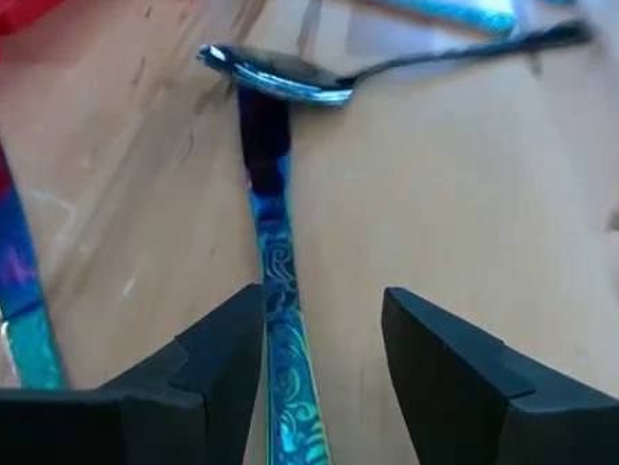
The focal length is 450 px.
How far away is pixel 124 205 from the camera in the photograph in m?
0.154

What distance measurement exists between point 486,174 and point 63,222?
151mm

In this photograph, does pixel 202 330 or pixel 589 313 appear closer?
pixel 202 330

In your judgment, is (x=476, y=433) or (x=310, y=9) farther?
(x=310, y=9)

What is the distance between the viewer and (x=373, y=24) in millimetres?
249

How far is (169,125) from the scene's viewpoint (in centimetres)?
18.5

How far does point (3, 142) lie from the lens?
0.176m

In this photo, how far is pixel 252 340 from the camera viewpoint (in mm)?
87

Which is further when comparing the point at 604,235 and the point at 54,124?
the point at 54,124

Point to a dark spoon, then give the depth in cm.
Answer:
(277, 74), 17.5 cm

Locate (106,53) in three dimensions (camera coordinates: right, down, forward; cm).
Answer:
(-10.5, -9.3, 22.6)

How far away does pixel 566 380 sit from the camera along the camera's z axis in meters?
0.065

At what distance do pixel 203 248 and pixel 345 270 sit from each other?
0.045m

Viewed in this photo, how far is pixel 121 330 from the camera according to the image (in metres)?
0.122

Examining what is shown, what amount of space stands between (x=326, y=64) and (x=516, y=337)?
153mm

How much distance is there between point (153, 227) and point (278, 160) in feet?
0.172

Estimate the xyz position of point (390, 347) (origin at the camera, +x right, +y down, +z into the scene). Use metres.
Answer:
(0.018, 0.025, 0.101)

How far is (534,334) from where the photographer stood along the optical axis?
125mm
